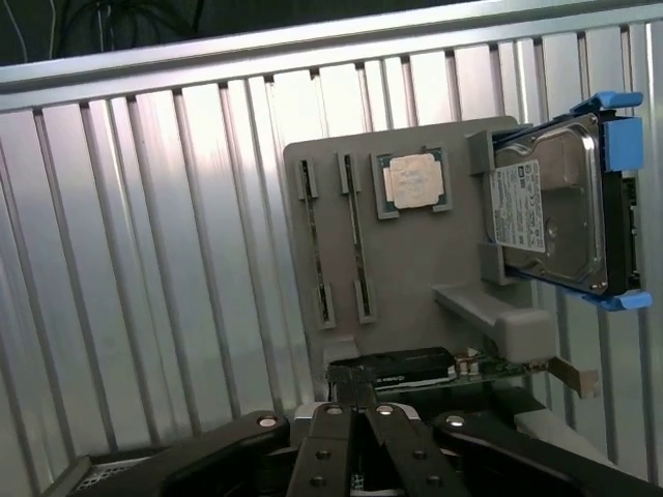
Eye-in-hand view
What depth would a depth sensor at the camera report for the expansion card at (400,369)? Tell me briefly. It's 30.4 centimeters away.
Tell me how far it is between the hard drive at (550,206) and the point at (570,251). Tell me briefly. Close to 3.2 centimeters.
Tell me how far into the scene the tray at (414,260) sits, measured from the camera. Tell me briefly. It's about 36.3 centimeters away.
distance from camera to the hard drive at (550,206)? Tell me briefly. It's 25.7 centimeters away.
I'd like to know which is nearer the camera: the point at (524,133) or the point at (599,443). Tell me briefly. The point at (524,133).
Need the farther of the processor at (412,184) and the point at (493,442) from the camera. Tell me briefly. My answer is the processor at (412,184).
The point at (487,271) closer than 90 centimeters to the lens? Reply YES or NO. YES
